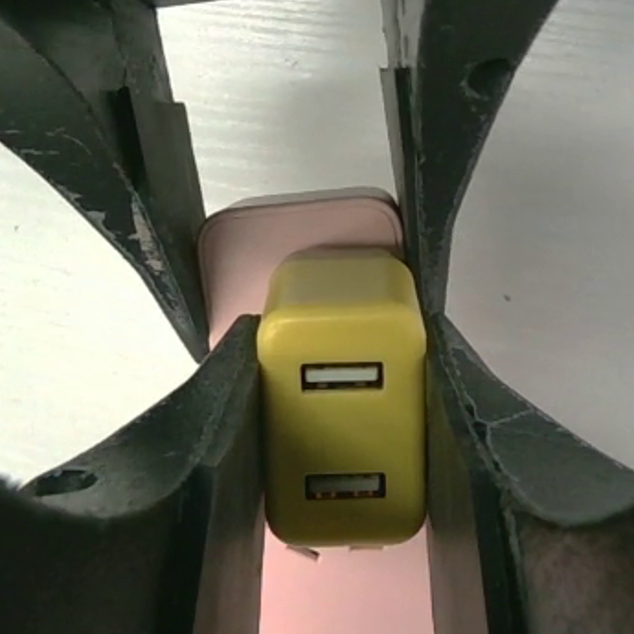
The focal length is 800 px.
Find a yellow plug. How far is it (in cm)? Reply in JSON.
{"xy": [339, 340], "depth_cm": 11.9}
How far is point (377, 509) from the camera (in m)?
0.12
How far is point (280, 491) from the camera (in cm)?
12.3
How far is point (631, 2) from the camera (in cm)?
22.5
